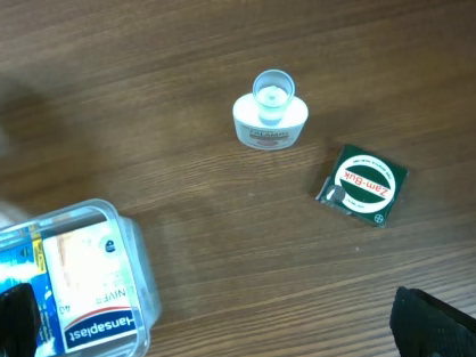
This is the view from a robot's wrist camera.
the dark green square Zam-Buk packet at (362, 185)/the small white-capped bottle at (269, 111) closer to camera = The small white-capped bottle.
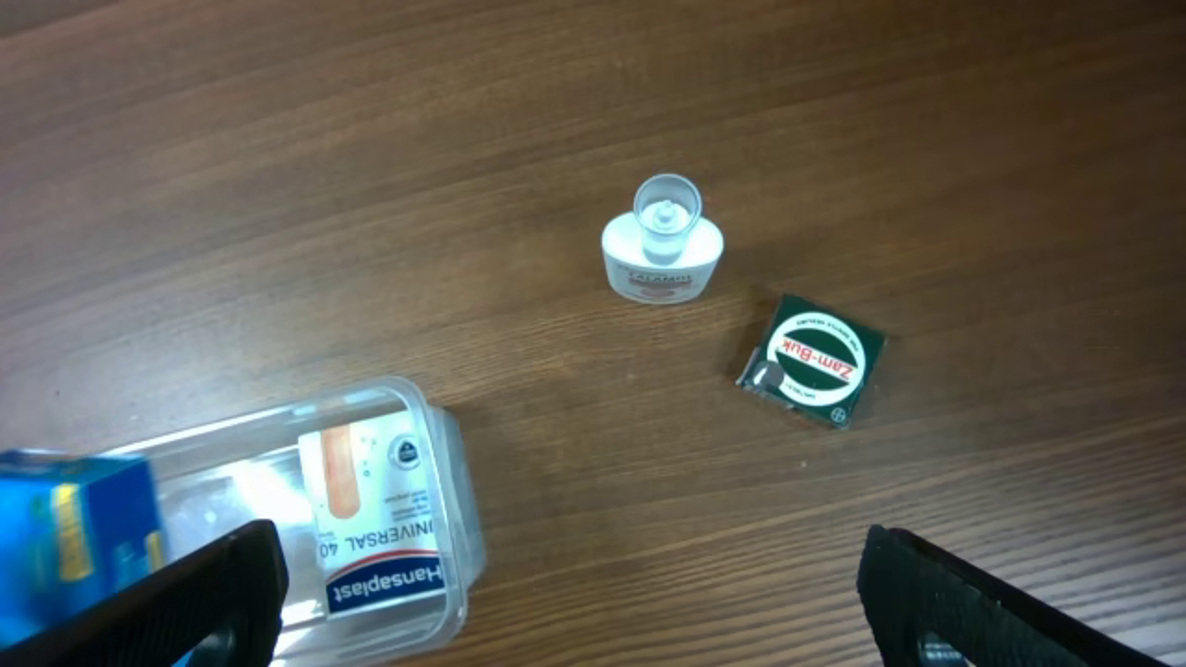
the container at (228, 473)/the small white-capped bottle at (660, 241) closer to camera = The small white-capped bottle.
